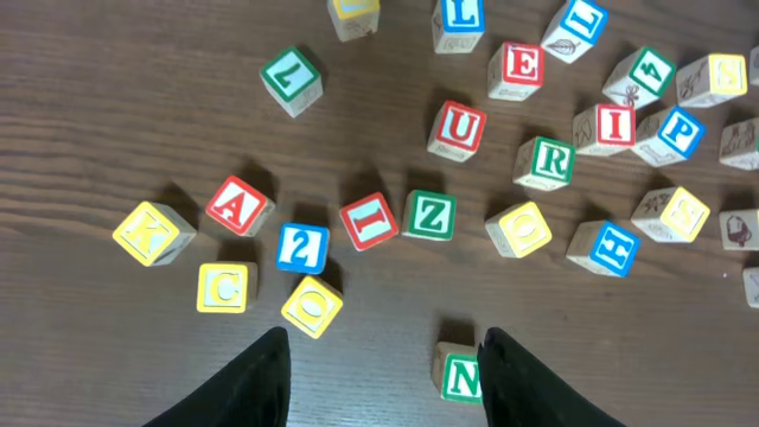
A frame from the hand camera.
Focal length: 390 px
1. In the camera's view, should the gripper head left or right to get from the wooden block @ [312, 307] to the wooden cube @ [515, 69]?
Right.
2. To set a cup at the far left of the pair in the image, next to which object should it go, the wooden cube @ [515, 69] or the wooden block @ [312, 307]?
The wooden block.
